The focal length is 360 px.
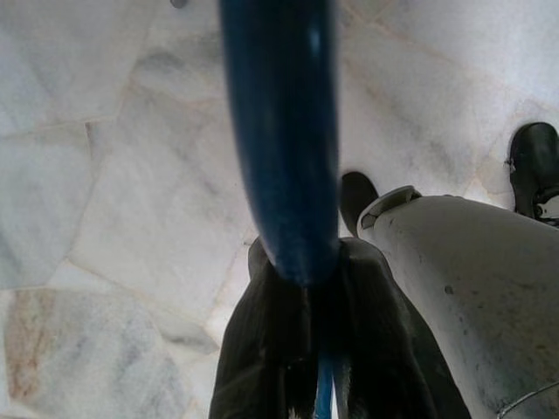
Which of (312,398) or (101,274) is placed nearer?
(312,398)

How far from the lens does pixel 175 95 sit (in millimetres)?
651

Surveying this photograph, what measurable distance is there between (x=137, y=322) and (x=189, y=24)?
1.955ft

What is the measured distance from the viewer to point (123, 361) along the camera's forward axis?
2.516ft

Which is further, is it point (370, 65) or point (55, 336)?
point (55, 336)

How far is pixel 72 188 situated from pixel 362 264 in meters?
0.786

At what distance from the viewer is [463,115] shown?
1.924 feet

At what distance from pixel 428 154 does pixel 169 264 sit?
1.740ft

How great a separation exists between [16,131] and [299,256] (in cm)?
86.6

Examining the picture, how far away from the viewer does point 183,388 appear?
0.756 m

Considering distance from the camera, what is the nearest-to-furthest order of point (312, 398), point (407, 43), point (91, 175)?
1. point (312, 398)
2. point (407, 43)
3. point (91, 175)

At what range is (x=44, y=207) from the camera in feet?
2.414

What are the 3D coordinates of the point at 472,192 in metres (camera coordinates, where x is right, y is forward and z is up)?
(0.328, 0.602, 0.031)

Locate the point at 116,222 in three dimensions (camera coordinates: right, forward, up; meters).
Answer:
(-0.332, 0.714, -0.023)

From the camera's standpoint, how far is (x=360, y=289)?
66 mm

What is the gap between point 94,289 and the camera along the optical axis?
0.748 m

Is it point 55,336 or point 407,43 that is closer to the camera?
point 407,43

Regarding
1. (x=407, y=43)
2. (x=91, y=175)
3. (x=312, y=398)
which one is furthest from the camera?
(x=91, y=175)

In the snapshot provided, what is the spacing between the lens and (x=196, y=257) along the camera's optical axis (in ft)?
2.295

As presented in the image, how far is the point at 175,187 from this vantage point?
682 millimetres

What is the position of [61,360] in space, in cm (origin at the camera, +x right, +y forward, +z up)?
(-49.2, 79.1, -33.7)

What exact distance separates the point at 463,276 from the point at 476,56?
1.881 ft

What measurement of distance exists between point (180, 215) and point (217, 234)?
0.081m
